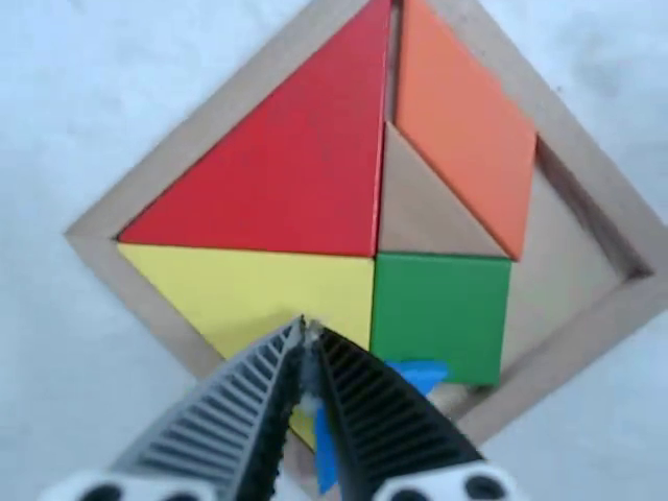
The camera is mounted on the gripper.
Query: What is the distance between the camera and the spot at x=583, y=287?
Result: 0.122 metres.
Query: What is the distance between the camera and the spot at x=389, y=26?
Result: 0.110 metres.
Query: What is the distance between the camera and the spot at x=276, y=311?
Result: 0.118 metres.
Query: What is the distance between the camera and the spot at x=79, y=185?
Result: 0.123 metres.
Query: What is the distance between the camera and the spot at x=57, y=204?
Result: 0.124 metres.
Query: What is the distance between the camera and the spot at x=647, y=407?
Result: 0.130 metres.
